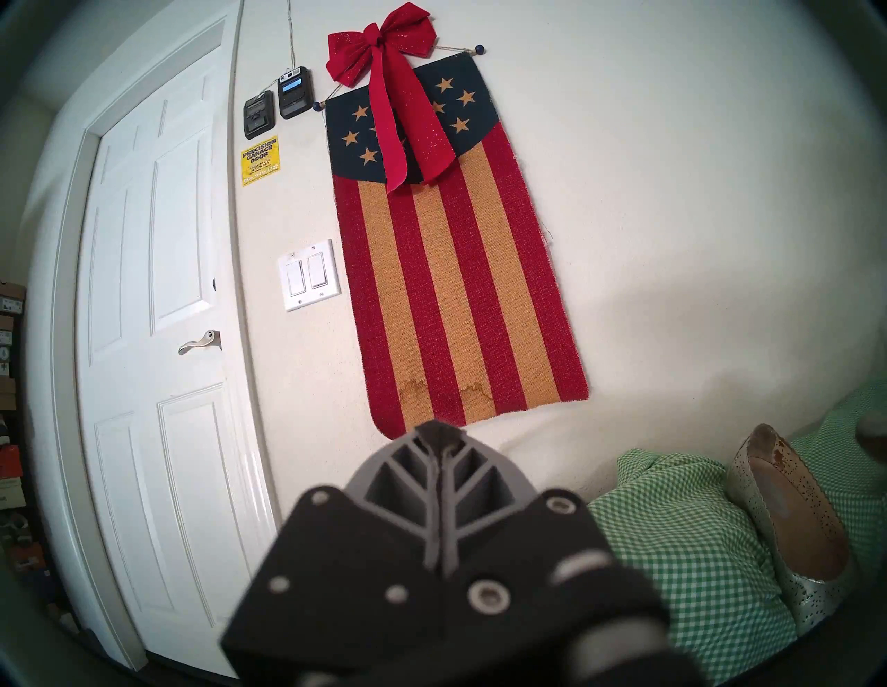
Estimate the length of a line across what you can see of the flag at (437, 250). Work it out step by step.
Real size ≈ 34.2 cm
Endpoints: (347, 278), (537, 221)
Apparent size = sqrt((537 - 347)^2 + (278 - 221)^2) = 198 px
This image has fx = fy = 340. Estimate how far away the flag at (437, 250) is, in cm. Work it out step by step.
Depth = focal length * real size / apparent size = 340 * 34.2 / 198 = 58.7 cm
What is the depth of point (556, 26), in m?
0.600
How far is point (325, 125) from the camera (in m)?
0.665
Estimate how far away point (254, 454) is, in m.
0.594
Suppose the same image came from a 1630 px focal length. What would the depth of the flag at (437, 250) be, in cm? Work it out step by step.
Depth = focal length * real size / apparent size = 1630 * 34.2 / 198 = 281.5 cm
